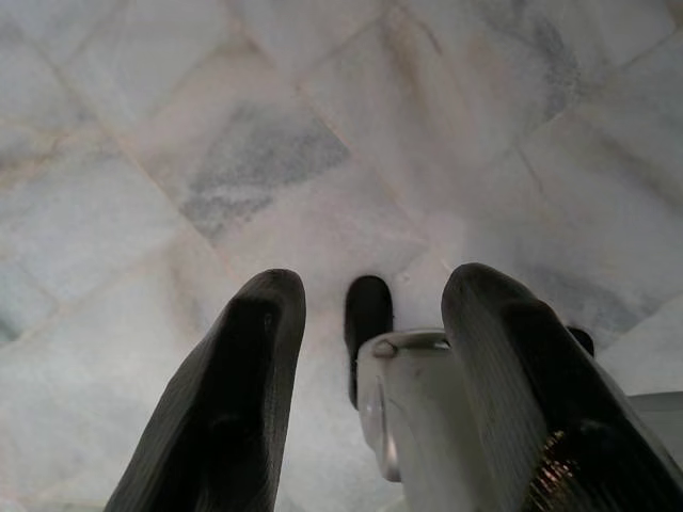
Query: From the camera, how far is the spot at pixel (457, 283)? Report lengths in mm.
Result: Its depth is about 98 mm.
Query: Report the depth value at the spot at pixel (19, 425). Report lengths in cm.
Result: 65 cm, roughly.
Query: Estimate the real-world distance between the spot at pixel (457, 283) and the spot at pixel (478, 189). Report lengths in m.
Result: That's roughly 0.59 m.
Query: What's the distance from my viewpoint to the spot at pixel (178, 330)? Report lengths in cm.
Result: I'd say 65 cm.
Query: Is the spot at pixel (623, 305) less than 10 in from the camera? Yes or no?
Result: no
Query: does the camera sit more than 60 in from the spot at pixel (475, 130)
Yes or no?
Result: no
